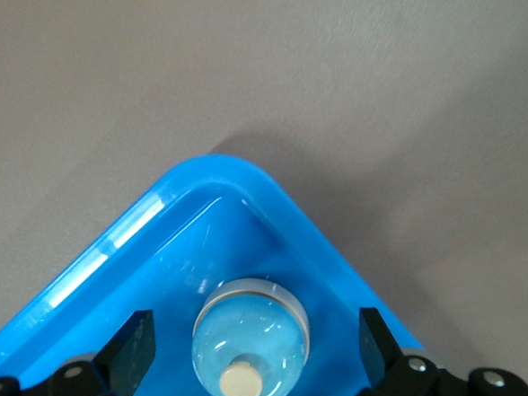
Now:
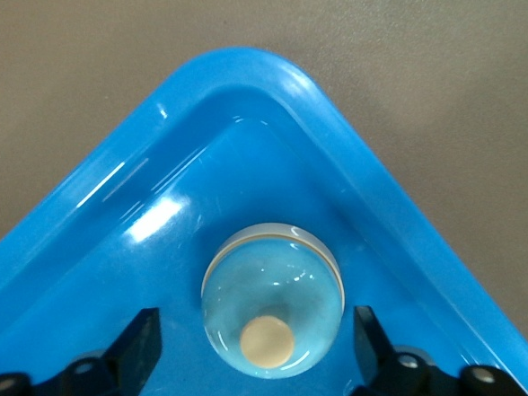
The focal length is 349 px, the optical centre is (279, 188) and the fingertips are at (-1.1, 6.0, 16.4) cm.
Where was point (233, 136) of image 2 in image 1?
[216, 210]
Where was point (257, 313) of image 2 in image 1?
[234, 359]
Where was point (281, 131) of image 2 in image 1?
[254, 207]
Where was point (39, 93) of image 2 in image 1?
[60, 172]
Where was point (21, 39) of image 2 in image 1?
[46, 131]
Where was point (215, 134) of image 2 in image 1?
[202, 208]
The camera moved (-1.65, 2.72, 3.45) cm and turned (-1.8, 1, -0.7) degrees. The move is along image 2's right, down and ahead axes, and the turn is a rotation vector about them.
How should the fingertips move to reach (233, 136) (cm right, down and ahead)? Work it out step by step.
In image 1: (216, 210)
Lens distortion: small
With the camera's turn undone = (216, 210) rotated by (1.8, -1, 0.7) degrees = (210, 198)
Disparity in y = 198 − 136 = 62 px
Pixels from centre = 198 − 188 = 10 px
Depth = (focal length × move down − pixels from centre × move ahead) ÷ disparity = (349 × 2.72 − 10 × 3.45) ÷ 62 = (949.28 − 34.5) ÷ 62 = 914.78 ÷ 62 = 14.8 cm
Right of the camera = (x − centre x) × depth ÷ focal length = (233 − 279) × 14.8 ÷ 349 = -2.0 cm
Down from the camera = (y − centre y) × depth ÷ focal length = (136 − 188) × 14.8 ÷ 349 = -2.2 cm
Offset = (right, down, depth) − fingertips = (-2.0, -2.2, 14.8) − (-1.1, 6.0, 16.4) = (-0.9, -8.2, -1.6) cm
Between the fingers? no
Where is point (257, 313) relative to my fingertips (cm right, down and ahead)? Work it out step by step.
In image 1: (234, 359)
Lens distortion: small
With the camera's turn undone = (234, 359) rotated by (1.8, -1, 0.7) degrees = (227, 345)
Disparity in y = 345 − 313 = 32 px
Pixels from centre = 345 − 188 = 157 px
Depth = (focal length × move down − pixels from centre × move ahead) ÷ disparity = (349 × 2.72 − 157 × 3.45) ÷ 32 = (949.28 − 541.65) ÷ 32 = 407.63 ÷ 32 = 12.7 cm
Right of the camera = (x − centre x) × depth ÷ focal length = (257 − 279) × 12.7 ÷ 349 = -0.8 cm
Down from the camera = (y − centre y) × depth ÷ focal length = (313 − 188) × 12.7 ÷ 349 = 4.5 cm
Offset = (right, down, depth) − fingertips = (-0.8, 4.5, 12.7) − (-1.1, 6.0, 16.4) = (0.3, -1.5, -3.7) cm
Between the fingers? maybe
